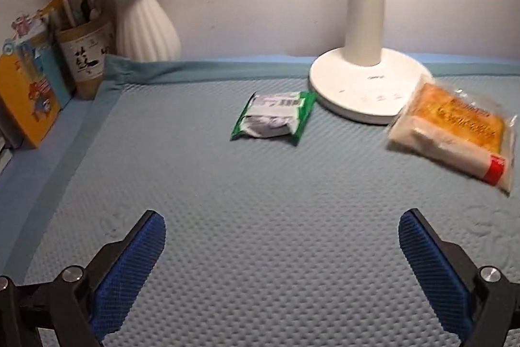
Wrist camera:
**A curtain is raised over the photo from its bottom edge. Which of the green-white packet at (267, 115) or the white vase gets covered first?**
the green-white packet

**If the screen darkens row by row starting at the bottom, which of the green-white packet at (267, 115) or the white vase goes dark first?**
the green-white packet

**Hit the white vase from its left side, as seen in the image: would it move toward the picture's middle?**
yes

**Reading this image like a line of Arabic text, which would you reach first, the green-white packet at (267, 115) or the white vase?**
the green-white packet

